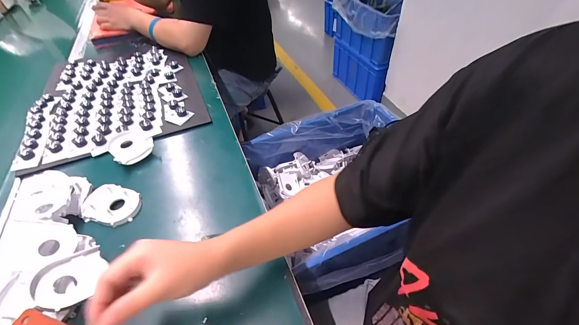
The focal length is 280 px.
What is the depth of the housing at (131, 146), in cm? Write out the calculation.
Endpoints: (108, 146), (153, 146)
Real span ≈ 8.7 cm
Span in pixels = 153 - 108 = 45 px
Distance = focal length · real span / span in pixels = 280 · 8.7 / 45 = 54.1 cm
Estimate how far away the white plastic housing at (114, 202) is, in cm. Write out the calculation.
Endpoints: (81, 205), (141, 205)
Real span ≈ 9.6 cm
Span in pixels = 141 - 81 = 60 px
Distance = focal length · real span / span in pixels = 280 · 9.6 / 60 = 44.8 cm
